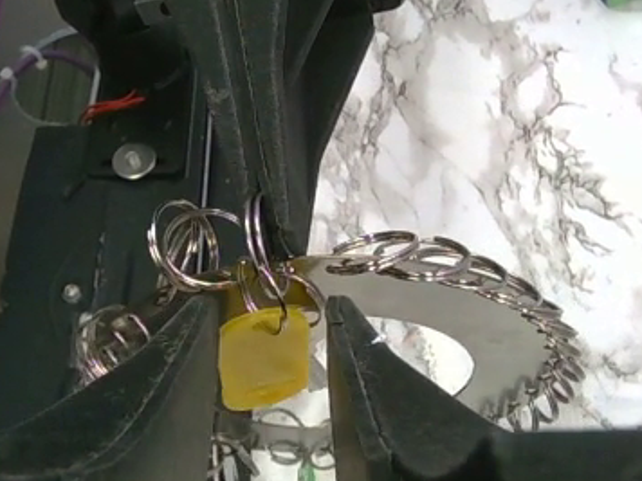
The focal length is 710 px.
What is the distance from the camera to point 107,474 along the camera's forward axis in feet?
0.20

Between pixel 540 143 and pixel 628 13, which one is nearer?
pixel 540 143

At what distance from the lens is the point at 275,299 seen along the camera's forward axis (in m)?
0.16

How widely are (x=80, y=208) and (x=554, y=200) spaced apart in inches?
12.21

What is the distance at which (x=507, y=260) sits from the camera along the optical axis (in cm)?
43.9

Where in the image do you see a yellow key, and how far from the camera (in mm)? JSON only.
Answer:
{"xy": [264, 352], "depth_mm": 168}

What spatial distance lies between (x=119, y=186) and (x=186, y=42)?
1.119 feet

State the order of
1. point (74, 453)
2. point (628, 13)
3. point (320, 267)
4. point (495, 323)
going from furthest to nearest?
1. point (628, 13)
2. point (495, 323)
3. point (320, 267)
4. point (74, 453)

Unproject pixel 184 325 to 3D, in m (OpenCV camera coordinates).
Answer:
(-0.024, 0.015, 0.124)

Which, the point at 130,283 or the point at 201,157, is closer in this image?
the point at 130,283

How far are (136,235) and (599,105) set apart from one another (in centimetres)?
32.9

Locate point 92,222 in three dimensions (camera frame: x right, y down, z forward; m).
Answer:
(-0.150, -0.012, 0.460)

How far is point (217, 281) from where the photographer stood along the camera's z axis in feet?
0.54

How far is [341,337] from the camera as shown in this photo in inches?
4.60

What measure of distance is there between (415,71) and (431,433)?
1.527ft

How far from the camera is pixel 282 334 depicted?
16.4 cm

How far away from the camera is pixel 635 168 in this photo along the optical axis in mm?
468

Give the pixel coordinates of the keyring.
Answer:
(475, 307)

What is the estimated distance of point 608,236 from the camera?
444mm
